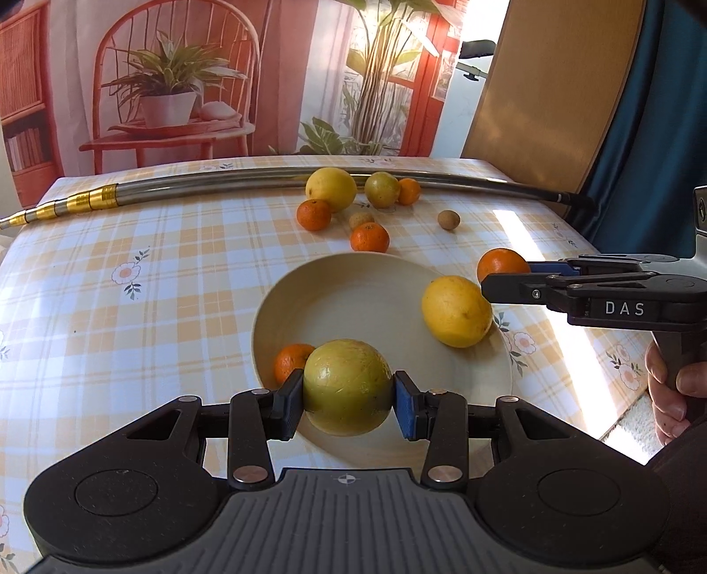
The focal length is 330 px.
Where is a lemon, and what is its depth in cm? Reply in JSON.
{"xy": [458, 313], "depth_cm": 23.3}
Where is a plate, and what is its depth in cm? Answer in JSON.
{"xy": [359, 296], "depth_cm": 28.8}
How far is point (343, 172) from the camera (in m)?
0.370
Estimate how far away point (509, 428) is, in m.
0.075
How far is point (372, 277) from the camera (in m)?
0.299
